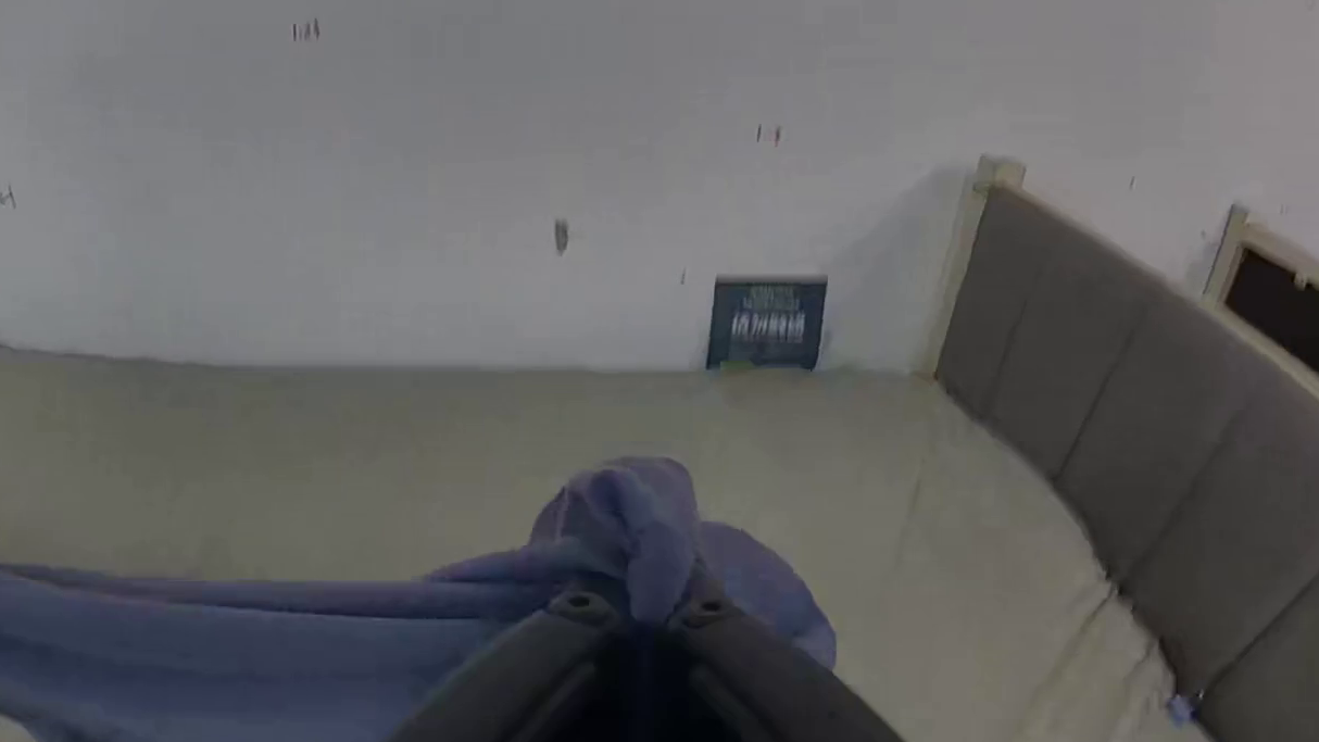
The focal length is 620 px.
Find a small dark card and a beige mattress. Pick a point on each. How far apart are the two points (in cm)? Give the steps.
Small dark card: pixel (766, 322), depth ≈ 92.6 cm
Beige mattress: pixel (904, 548), depth ≈ 56.7 cm
Offset in the image plane ≈ 23.7 cm
Depth offset = 92.6 − 56.7 = 35.9 cm
Total distance = √(offset in the image plane² + depth offset²) = √(23.7² + 35.9²) = 43.0 cm
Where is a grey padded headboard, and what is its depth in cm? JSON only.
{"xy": [1171, 450], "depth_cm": 44.2}
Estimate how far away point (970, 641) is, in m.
0.452
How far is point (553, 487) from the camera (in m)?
0.637
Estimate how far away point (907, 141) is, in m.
0.828
